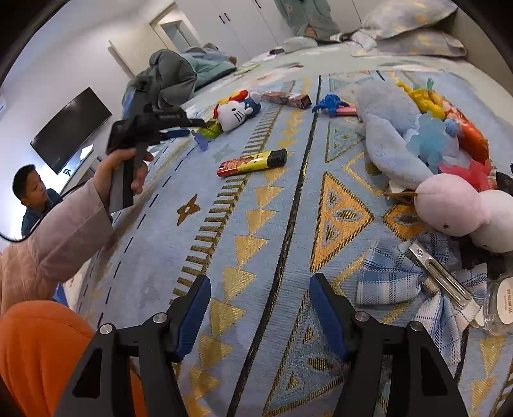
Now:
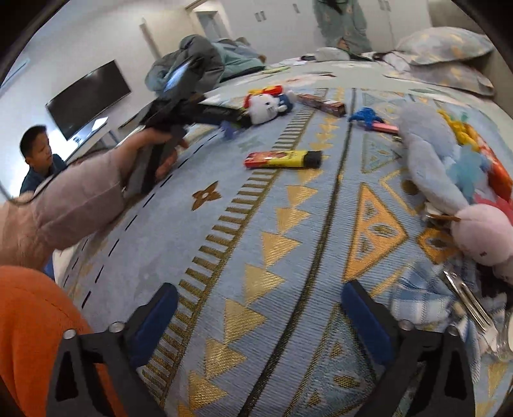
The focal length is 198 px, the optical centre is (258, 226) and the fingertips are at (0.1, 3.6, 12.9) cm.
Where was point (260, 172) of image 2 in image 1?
[232, 179]
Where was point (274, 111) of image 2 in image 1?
[242, 115]
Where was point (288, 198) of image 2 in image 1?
[257, 200]
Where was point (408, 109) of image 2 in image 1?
[364, 89]
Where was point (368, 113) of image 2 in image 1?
[330, 100]
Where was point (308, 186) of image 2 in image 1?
[274, 185]
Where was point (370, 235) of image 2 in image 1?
[334, 221]
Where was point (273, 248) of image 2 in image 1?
[245, 249]
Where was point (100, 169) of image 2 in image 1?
[82, 197]
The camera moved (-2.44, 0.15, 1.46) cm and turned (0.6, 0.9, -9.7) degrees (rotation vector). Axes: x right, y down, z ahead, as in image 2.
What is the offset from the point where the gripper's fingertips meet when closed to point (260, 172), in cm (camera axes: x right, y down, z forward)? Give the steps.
In image 1: (232, 179)
Lens distortion: small
With the camera's turn undone = (232, 179) rotated by (-0.6, -0.9, 9.7) degrees = (237, 177)
Disparity in x = 237 - 260 = -23 px
Pixels from centre = 237 - 258 = -21 px
Depth = (focal length * move right - pixels from centre * move ahead) / disparity = (198 * (-2.44) - (-21) * 1.46) / (-23) = (-483.12 - (-30.66)) / (-23) = -452.46 / (-23) = 19.7 cm
Right of the camera ~ 0.2 cm
Down from the camera ~ -5.6 cm
Offset = (right, down, depth) - fingertips = (0.2, -5.6, 19.7) - (0.1, 3.6, 12.9) = (0.1, -9.2, 6.8) cm
Between the fingers? no
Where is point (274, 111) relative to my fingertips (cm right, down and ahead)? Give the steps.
In image 1: (242, 115)
Lens distortion: too large to triangulate
Estimated depth ~ 27.2 cm
Right of the camera ~ 2.5 cm
Down from the camera ~ -18.1 cm
Offset = (right, down, depth) - fingertips = (2.5, -18.1, 27.2) - (0.1, 3.6, 12.9) = (2.4, -21.7, 14.3) cm
Between the fingers? no
